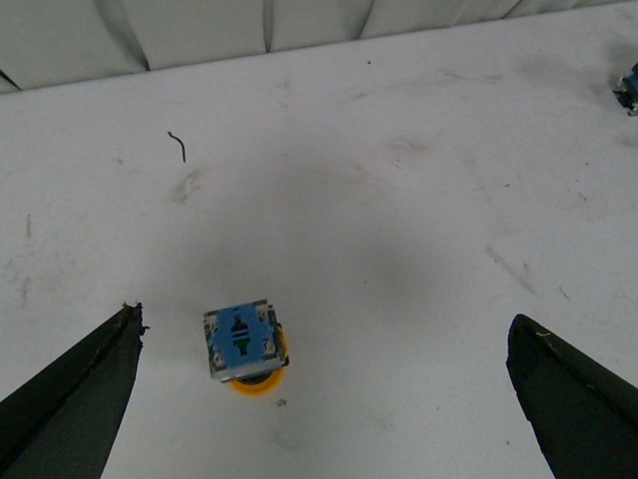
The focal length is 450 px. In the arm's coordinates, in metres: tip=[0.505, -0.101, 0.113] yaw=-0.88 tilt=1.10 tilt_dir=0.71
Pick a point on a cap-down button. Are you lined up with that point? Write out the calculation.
Cap-down button: at (243, 342)
Where the gripper would land, going straight down: (300, 429)
Error right in the picture ≈ -0.029 m
Error up in the picture ≈ 0.028 m
Picture right, in the arm's axes = (cos(yaw), sin(yaw)) = (cos(-0.88), sin(-0.88)) = (0.637, -0.771)
Picture up, in the arm's axes = (-sin(yaw), cos(yaw)) = (0.771, 0.637)
Move = error right · picture right + error up · picture up = -0.029 · (0.637, -0.771) + 0.028 · (0.771, 0.637) = (0.003, 0.040) m
New position = tip + move = (0.505, -0.101) + (0.003, 0.040) = (0.508, -0.061) m
Length of the move = √(0.003² + 0.040²) = 0.040 m
Lined up (within 0.02 m)? 0.040 ≥ 0.02, so no
